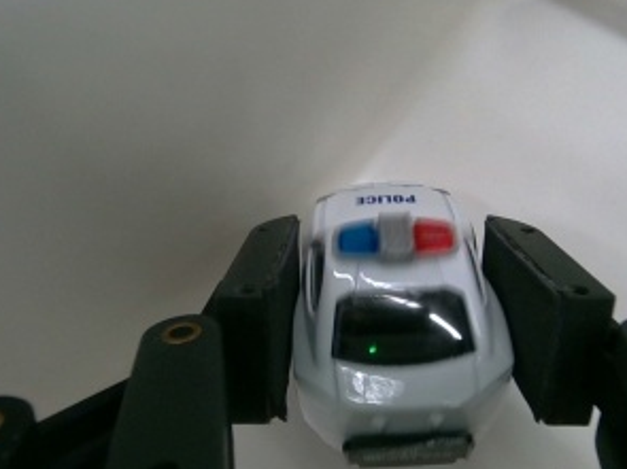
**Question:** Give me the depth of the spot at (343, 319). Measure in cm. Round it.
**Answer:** 8

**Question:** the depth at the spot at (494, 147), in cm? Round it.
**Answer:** 13

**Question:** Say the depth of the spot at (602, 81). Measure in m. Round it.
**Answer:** 0.13

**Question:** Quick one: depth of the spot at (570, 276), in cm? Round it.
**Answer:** 7

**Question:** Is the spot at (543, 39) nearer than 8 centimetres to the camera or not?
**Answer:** no

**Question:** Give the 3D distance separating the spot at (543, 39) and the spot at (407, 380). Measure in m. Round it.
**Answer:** 0.12

